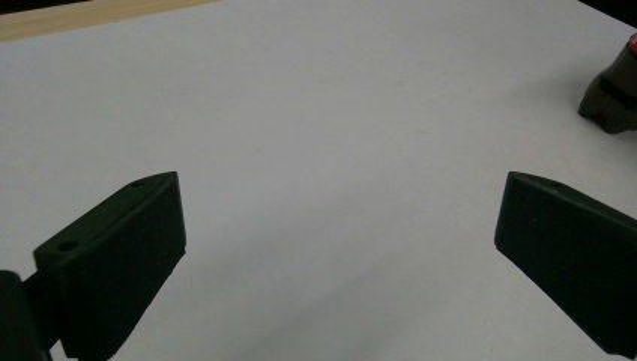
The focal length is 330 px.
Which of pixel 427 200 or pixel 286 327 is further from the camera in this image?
pixel 427 200

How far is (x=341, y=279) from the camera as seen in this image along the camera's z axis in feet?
0.662

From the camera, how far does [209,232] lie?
0.686 ft

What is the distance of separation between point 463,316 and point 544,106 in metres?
0.250

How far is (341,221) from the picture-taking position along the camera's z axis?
0.739 ft

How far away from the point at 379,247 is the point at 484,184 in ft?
0.361

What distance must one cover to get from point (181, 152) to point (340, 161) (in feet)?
0.397

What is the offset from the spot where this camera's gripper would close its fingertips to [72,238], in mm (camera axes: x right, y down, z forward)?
(-56, 9, -51)

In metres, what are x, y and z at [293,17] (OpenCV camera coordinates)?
(-0.029, -0.190, 0.377)

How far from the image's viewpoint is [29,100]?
0.258 meters

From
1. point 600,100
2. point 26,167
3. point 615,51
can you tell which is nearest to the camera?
point 26,167

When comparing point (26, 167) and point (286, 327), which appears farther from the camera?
point (26, 167)

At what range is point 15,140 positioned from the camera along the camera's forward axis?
0.233 meters

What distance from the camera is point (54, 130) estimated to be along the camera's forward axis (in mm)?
243

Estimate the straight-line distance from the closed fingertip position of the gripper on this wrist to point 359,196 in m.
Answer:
0.130

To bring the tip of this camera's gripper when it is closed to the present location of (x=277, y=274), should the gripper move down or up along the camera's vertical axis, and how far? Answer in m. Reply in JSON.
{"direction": "down", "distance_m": 0.055}

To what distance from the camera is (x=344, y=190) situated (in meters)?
0.241

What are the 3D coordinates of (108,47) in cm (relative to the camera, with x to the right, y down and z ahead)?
(-20.0, -12.7, 30.9)

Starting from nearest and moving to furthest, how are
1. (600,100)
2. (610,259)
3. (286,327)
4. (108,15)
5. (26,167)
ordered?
(610,259) < (286,327) < (26,167) < (600,100) < (108,15)

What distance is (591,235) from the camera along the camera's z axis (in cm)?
7.0

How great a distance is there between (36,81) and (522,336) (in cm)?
40.6

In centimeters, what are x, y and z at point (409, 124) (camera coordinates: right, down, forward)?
(8.1, -5.1, 29.1)

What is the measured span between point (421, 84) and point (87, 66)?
31.2cm

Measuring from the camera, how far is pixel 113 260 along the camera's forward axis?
0.064 m

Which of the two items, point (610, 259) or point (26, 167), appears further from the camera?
point (26, 167)

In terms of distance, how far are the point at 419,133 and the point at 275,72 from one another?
5.78 inches

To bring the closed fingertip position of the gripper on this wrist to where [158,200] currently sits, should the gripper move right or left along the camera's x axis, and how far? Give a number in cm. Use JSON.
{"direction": "left", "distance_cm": 4.9}
